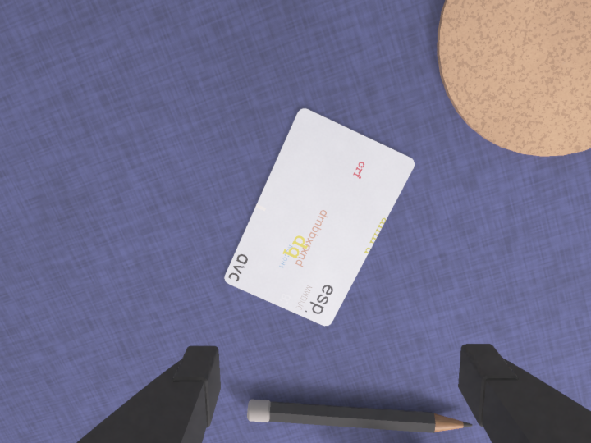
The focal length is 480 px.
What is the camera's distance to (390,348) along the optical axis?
225 millimetres

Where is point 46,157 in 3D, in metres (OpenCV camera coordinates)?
(-0.109, -0.028, 0.210)

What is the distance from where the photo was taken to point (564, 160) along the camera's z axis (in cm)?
19.9

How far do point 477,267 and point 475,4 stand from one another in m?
0.11

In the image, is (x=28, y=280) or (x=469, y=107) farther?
(x=28, y=280)

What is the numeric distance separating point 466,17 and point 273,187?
0.10m

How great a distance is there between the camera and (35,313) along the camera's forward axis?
22.9cm

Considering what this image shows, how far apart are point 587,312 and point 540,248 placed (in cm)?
3.9

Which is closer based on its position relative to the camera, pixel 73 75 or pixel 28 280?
pixel 73 75

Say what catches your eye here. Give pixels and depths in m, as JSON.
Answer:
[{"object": "pencil", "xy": [350, 417], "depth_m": 0.225}, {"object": "card", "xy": [318, 217], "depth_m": 0.210}, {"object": "coaster", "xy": [519, 71], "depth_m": 0.187}]

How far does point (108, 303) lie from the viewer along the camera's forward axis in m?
0.23

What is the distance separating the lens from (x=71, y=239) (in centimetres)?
21.9

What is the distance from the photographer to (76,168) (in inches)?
8.28

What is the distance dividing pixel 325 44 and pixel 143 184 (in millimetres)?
98

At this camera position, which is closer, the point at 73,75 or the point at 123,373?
the point at 73,75

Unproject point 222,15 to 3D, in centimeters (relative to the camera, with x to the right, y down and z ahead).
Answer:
(-2.9, -8.2, 19.1)

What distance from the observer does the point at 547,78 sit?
0.615 ft

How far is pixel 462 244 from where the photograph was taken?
210 mm
